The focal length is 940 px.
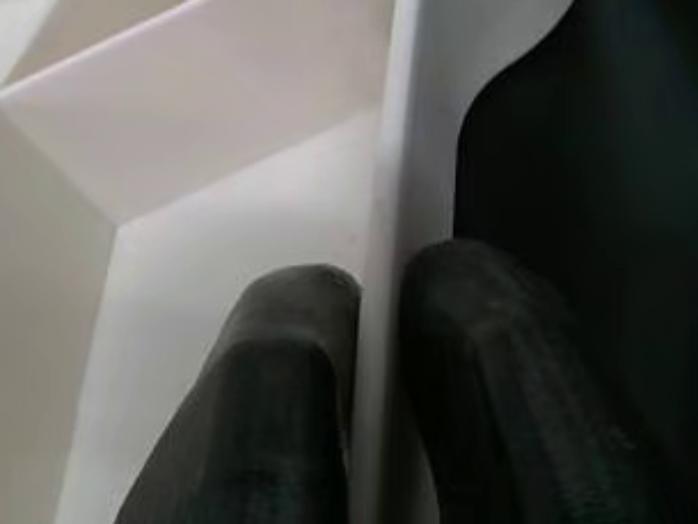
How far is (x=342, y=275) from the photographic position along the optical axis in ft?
0.31

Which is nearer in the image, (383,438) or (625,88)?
(383,438)

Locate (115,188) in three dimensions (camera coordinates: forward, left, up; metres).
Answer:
(0.150, 0.038, 0.012)

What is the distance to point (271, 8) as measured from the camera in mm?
131

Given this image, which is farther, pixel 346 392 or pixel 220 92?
pixel 220 92

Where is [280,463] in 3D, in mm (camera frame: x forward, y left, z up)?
(63, 5, -14)

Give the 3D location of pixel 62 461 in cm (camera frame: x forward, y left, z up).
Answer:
(13.4, 4.2, -2.9)

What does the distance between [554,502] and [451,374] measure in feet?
0.05

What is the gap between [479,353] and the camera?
0.07 metres

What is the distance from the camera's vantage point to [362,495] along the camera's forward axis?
0.08 meters

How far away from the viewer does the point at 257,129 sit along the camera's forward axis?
0.14 metres

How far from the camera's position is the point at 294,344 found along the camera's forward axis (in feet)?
0.25

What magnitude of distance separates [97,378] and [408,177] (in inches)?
2.59

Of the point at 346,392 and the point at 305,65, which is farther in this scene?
the point at 305,65

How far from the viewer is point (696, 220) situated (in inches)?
5.45

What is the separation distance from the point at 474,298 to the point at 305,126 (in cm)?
7.2

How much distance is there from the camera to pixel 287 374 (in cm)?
7.2

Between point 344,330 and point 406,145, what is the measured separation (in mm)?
27

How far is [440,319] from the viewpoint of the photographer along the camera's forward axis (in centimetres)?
7.8
